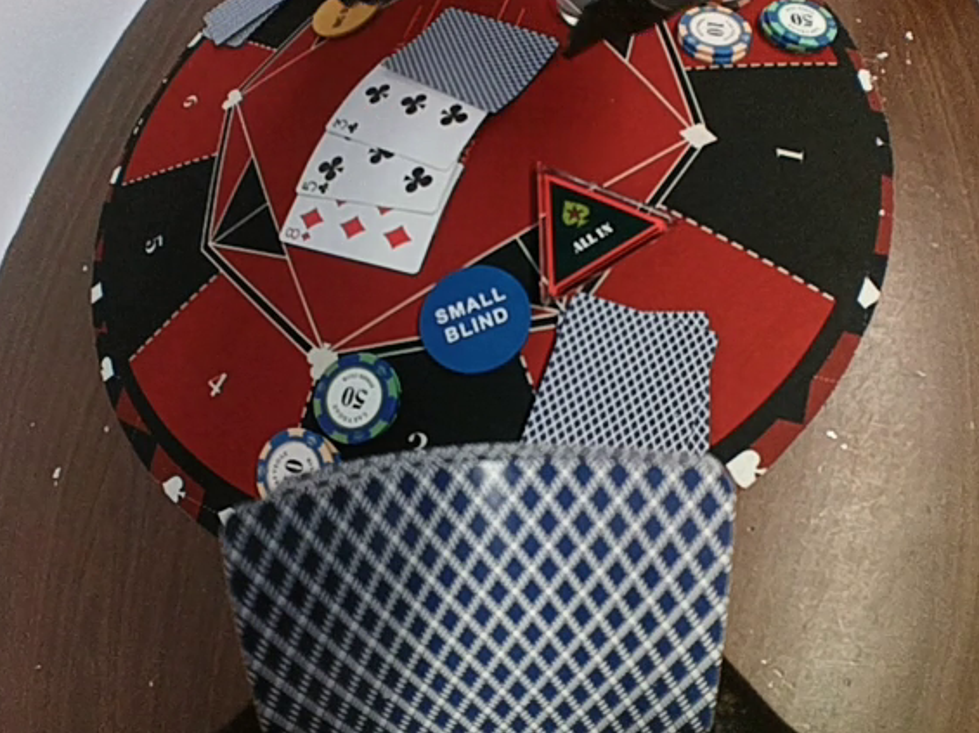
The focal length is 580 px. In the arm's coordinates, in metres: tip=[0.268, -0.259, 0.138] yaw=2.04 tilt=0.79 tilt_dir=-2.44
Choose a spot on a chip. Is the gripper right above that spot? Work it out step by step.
Chip: pixel (357, 392)
Going straight down, the gripper lands at: (508, 648)
Gap right in the picture ≈ -0.092 m
Gap up in the picture ≈ 0.081 m
Picture right, in the arm's axes = (cos(yaw), sin(yaw)) = (cos(2.04), sin(2.04)) = (-0.452, 0.892)
Picture up, in the arm's axes = (-sin(yaw), cos(yaw)) = (-0.892, -0.452)
Move = gap right * picture right + gap up * picture up = -0.092 * (-0.452, 0.892) + 0.081 * (-0.892, -0.452) = (-0.031, -0.119) m
Goal = tip + move = (0.268, -0.259) + (-0.031, -0.119) = (0.237, -0.378) m
Distance to move = sqrt((-0.031)^2 + (-0.119)^2) = 0.123 m
Lined up (within 0.02 m)? 0.123 >= 0.02, so no
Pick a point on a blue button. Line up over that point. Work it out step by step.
Blue button: pixel (477, 314)
Going straight down, the gripper lands at: (508, 648)
Gap right in the picture ≈ -0.041 m
Gap up in the picture ≈ 0.114 m
Picture right, in the arm's axes = (cos(yaw), sin(yaw)) = (cos(2.04), sin(2.04)) = (-0.452, 0.892)
Picture up, in the arm's axes = (-sin(yaw), cos(yaw)) = (-0.892, -0.452)
Move = gap right * picture right + gap up * picture up = -0.041 * (-0.452, 0.892) + 0.114 * (-0.892, -0.452) = (-0.083, -0.088) m
Goal = tip + move = (0.268, -0.259) + (-0.083, -0.088) = (0.185, -0.347) m
Distance to move = sqrt((-0.083)^2 + (-0.088)^2) = 0.121 m
Lined up before the move (within 0.02 m)? 0.121 >= 0.02, so no
